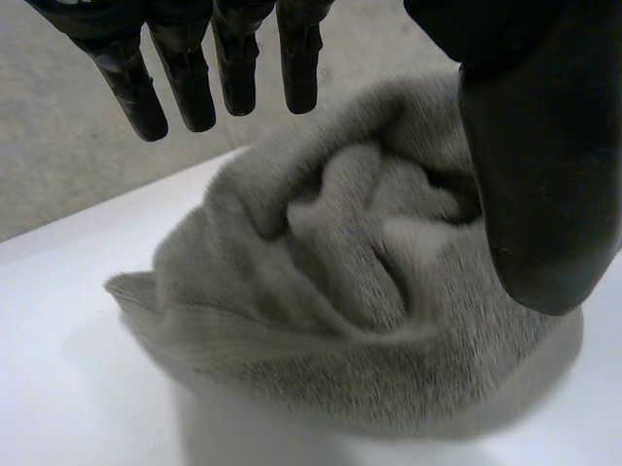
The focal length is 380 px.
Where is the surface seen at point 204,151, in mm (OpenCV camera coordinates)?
(-190, -150, 675)

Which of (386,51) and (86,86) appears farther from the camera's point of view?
(386,51)

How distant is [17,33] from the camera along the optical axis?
0.514 meters

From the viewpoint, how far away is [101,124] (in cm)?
59.2

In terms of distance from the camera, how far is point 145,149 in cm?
63.1

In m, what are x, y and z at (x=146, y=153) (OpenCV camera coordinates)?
(-0.277, -0.138, 0.635)

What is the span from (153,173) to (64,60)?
0.651 ft

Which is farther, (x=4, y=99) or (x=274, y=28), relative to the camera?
(x=274, y=28)

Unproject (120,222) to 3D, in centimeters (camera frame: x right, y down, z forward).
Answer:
(-26.7, -1.9, 53.1)

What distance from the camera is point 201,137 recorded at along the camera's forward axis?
0.665 meters

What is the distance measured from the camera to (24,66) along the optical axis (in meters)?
0.528

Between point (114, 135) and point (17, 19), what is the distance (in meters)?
0.180

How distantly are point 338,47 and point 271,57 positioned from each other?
138 millimetres

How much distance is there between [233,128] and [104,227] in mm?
283

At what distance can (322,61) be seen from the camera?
71.7 centimetres

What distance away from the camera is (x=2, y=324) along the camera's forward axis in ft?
1.169

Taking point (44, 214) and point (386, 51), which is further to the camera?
point (386, 51)

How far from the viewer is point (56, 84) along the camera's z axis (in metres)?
0.550

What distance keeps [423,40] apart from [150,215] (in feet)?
2.154

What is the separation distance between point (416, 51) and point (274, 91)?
33.3cm

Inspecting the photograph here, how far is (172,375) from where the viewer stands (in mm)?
294
